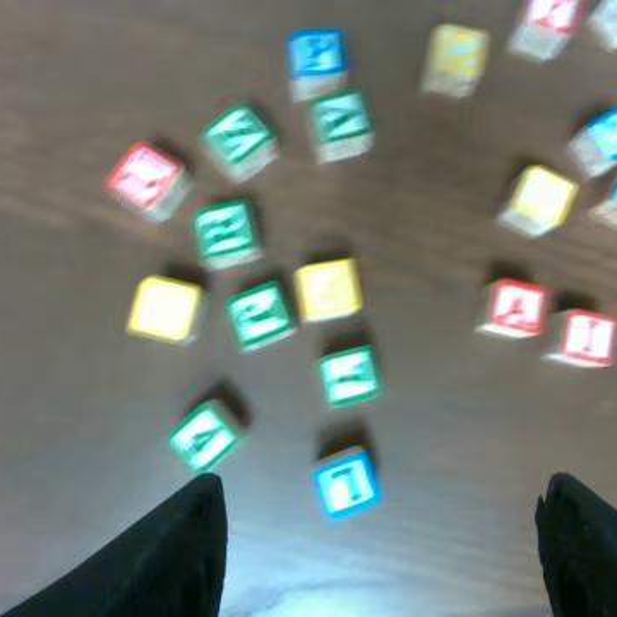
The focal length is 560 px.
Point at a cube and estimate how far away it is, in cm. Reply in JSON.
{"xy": [148, 182], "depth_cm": 31.8}
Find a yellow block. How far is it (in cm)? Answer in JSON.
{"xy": [167, 299], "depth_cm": 31.2}
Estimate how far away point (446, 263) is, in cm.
36.2
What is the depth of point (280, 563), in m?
0.33
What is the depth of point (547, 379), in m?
0.36
